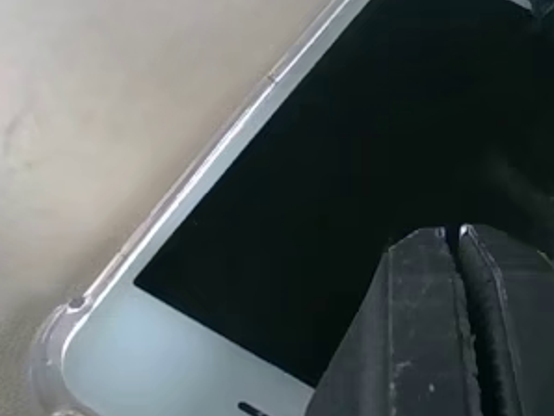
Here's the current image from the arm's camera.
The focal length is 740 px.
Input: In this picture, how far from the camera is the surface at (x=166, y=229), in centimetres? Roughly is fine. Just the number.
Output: 11
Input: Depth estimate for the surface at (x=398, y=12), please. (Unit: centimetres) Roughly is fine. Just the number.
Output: 14
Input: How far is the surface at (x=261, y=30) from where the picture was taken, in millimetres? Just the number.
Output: 140
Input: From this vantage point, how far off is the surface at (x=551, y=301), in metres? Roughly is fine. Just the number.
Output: 0.07
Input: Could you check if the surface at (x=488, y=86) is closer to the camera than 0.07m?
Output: no
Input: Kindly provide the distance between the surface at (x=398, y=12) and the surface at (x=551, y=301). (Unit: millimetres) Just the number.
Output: 86
